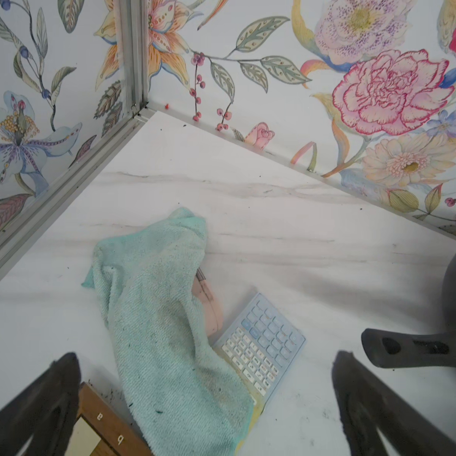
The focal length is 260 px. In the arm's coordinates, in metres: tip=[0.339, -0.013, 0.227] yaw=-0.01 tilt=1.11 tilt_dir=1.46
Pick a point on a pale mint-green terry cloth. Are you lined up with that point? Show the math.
Pale mint-green terry cloth: at (187, 396)
Spot straight below the gripper: (170, 399)
Offset right in the image ≈ 0.015 m
Offset up in the image ≈ 0.003 m
Image right, in the arm's axes = (cos(yaw), sin(yaw)) = (cos(-0.01), sin(-0.01)) = (1.000, -0.010)
Image up, in the arm's axes = (-sin(yaw), cos(yaw)) = (0.010, 1.000)
Move = offset right * image right + offset up * image up = 0.015 * (1.000, -0.010) + 0.003 * (0.010, 1.000) = (0.015, 0.003) m
Goal = tip + move = (0.339, -0.013) + (0.015, 0.003) = (0.354, -0.010) m
Length of the move = sqrt(0.015^2 + 0.003^2) = 0.015 m
Lined up (within 0.02 m)? 0.015 < 0.02, so yes
